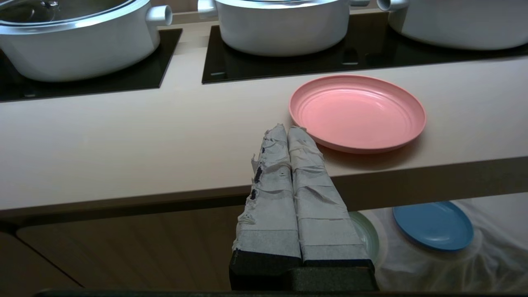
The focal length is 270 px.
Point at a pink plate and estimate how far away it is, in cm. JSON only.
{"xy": [360, 114], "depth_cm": 41.6}
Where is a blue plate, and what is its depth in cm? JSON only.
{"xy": [435, 223], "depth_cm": 72.5}
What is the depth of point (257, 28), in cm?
54.7
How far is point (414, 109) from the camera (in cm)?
39.7
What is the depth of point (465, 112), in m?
0.421
